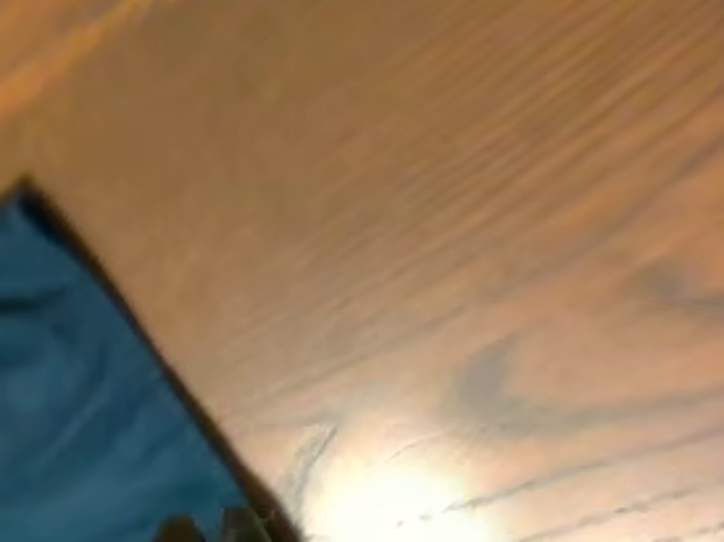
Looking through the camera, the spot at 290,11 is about 12.9 in away.
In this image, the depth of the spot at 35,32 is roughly 13.5 in.
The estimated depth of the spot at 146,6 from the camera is 13.2 in.
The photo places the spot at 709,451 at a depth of 13.0 in.
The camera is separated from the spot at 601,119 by 12.6 in.
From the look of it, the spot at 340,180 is 13.2 in from the camera.
